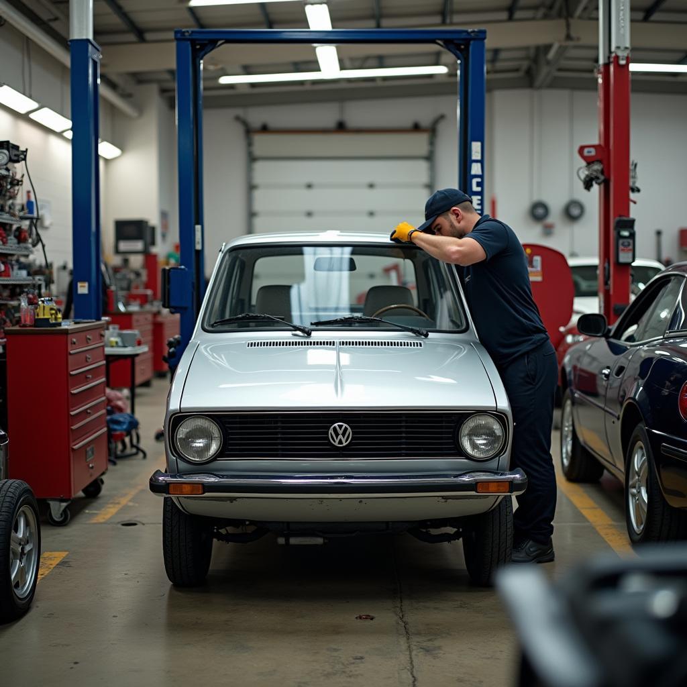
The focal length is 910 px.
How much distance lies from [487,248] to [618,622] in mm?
3213

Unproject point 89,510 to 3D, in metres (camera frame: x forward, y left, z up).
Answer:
(5.84, 1.64, -1.08)

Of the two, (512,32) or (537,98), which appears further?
(537,98)

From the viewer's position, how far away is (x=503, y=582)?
1296 mm

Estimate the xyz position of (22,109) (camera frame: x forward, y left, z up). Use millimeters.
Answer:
(12305, 4362, 3186)

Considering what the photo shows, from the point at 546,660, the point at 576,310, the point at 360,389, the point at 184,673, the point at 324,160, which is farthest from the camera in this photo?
the point at 324,160

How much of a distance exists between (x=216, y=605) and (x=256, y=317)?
144cm

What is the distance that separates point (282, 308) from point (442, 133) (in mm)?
15868

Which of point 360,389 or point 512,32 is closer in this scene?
point 360,389

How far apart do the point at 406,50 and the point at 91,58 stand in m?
10.0

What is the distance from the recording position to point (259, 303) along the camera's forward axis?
4.79 metres

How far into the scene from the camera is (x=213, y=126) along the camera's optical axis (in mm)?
20016

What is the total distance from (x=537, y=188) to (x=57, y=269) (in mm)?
10885

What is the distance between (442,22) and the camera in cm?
1545

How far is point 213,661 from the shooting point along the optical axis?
3352 mm

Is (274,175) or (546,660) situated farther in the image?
(274,175)

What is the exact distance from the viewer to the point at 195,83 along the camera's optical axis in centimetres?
578

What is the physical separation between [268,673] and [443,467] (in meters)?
1.08

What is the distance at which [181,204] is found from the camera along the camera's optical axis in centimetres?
572

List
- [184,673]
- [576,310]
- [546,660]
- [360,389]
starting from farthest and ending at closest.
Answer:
[576,310] > [360,389] > [184,673] > [546,660]

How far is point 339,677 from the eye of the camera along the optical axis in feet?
10.5

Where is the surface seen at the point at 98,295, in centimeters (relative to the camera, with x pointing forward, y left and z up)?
(641, 173, 34)

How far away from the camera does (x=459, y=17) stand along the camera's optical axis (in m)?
15.6
